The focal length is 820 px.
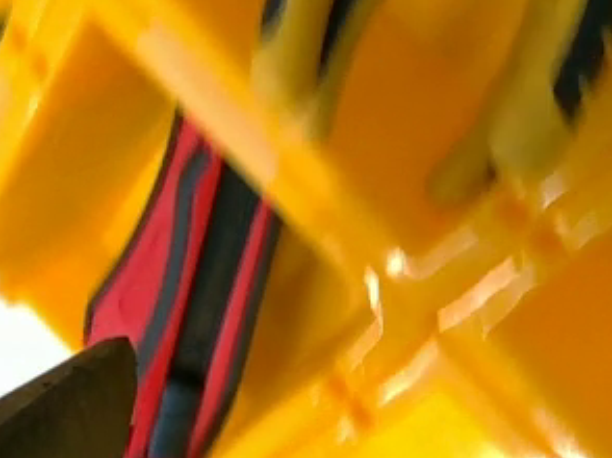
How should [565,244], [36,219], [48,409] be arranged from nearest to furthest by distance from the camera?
[48,409], [565,244], [36,219]

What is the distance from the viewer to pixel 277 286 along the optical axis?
297 millimetres

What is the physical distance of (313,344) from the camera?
29.7cm

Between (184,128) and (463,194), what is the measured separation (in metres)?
0.111

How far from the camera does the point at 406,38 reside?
0.232m

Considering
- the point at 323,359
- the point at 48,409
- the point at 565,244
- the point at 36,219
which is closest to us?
the point at 48,409

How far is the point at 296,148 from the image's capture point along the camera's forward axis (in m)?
0.182

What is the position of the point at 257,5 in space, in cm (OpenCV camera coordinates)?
(-1.1, -5.2, 19.3)

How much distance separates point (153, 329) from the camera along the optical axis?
0.883 ft

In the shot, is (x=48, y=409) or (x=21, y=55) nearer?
(x=48, y=409)

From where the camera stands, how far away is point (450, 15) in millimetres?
228

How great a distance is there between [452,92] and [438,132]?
0.078 feet

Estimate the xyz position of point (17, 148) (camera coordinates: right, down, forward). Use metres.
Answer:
(-0.080, -0.022, 0.236)

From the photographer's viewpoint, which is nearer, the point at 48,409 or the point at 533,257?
the point at 48,409

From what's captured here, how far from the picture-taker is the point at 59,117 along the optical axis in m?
0.235

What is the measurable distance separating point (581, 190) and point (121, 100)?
0.497 feet

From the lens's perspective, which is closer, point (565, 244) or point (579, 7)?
point (579, 7)

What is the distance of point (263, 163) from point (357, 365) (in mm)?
53

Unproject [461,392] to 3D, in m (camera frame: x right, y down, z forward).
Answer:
(0.035, 0.037, 0.184)

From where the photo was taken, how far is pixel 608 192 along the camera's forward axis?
14.8cm

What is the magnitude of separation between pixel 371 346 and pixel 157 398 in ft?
0.355

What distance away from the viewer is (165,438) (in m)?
0.280

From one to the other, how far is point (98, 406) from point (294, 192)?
0.072 meters
